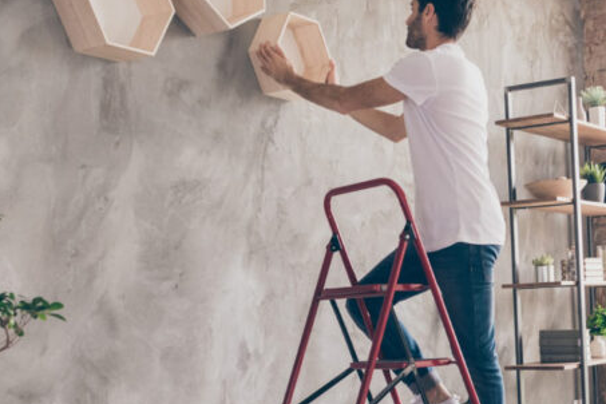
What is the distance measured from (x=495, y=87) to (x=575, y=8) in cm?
119

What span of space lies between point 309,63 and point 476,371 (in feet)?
3.81

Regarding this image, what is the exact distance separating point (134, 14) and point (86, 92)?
0.29 metres

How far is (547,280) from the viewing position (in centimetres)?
481

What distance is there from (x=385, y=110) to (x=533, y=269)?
1404 mm

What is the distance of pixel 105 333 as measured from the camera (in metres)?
2.82

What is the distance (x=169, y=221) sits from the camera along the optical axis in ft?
9.95

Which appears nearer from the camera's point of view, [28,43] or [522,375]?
[28,43]

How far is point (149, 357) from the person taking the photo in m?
2.92

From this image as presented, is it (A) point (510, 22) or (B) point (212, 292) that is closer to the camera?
(B) point (212, 292)

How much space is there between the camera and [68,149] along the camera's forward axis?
280cm

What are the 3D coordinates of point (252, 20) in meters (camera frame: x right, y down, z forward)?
(-0.15, -0.57, 3.39)

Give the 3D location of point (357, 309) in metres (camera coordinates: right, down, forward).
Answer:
(0.17, 0.34, 3.27)

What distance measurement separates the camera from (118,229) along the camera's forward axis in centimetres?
289

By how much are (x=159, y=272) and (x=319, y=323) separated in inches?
29.4

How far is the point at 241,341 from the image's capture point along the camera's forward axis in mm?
3202

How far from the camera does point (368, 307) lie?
336 cm

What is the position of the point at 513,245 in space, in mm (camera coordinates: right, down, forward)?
(948, 193, 4642)

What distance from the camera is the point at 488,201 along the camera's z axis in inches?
123

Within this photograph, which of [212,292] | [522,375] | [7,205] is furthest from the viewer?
[522,375]

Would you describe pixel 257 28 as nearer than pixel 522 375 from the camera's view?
Yes

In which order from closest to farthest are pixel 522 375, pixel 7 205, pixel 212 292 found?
1. pixel 7 205
2. pixel 212 292
3. pixel 522 375

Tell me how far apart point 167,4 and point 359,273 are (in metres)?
1.25
